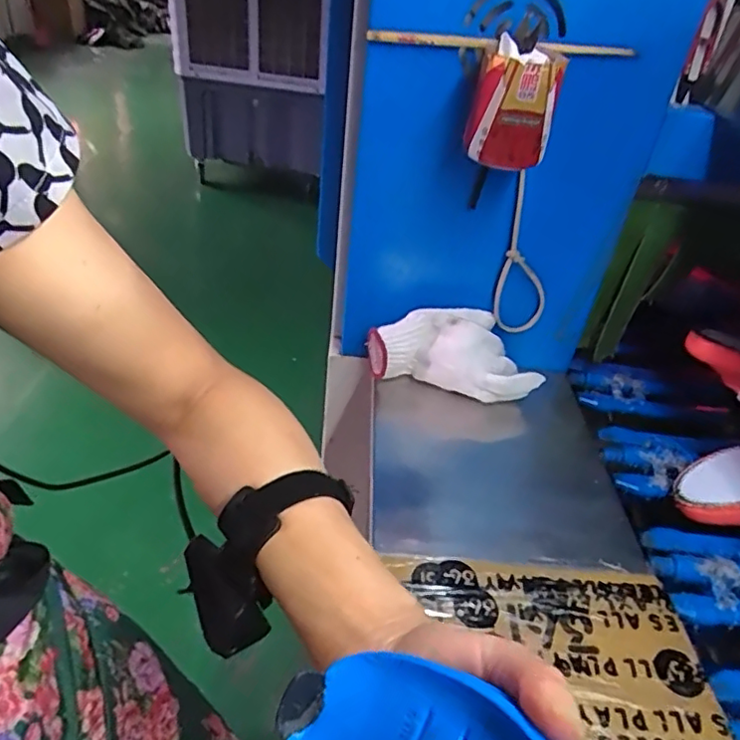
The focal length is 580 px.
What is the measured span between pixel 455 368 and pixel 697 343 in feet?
0.92

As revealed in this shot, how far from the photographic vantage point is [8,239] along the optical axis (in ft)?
0.80

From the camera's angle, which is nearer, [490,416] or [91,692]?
[91,692]

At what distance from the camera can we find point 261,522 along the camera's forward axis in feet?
1.06

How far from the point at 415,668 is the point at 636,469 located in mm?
485

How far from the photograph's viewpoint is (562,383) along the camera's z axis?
685 millimetres

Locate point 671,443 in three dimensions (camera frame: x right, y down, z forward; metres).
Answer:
(0.345, 0.084, 0.666)

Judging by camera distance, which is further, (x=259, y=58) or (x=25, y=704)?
(x=259, y=58)

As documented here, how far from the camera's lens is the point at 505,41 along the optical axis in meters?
0.46

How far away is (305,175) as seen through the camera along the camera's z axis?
2.73 m

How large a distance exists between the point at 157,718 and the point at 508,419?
1.432ft

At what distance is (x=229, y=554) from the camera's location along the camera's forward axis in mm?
338

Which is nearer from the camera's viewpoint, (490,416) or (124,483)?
(124,483)

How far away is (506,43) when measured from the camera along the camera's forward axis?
0.46 meters

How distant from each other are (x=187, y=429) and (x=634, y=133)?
1.673ft

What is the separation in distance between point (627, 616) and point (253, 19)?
2783 mm

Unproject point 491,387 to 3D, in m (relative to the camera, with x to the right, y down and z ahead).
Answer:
(0.129, 0.018, 0.617)

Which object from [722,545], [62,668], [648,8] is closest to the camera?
[62,668]

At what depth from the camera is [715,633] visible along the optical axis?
0.50 metres

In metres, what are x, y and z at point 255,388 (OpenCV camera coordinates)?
(-0.078, 0.012, 0.395)

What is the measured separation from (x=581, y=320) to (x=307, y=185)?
218.8 cm

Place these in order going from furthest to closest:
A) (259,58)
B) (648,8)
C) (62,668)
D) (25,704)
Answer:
1. (259,58)
2. (648,8)
3. (62,668)
4. (25,704)

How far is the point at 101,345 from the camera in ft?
1.00
